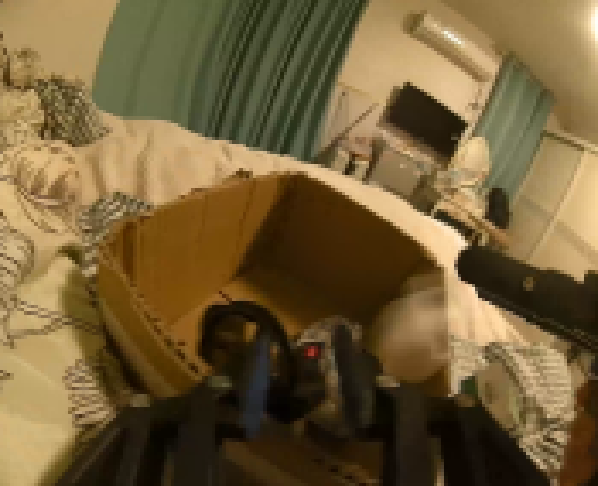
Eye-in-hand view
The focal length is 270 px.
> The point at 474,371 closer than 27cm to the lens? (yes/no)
No
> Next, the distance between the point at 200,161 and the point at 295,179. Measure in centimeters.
26.2cm
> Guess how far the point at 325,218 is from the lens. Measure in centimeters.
34.2cm
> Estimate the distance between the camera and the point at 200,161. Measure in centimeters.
49.6cm
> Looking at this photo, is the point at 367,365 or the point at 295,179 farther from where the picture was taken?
The point at 295,179
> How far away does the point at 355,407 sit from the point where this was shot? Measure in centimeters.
6.6cm
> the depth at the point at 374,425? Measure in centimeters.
5.9cm
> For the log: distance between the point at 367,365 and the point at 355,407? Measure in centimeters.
2.0cm
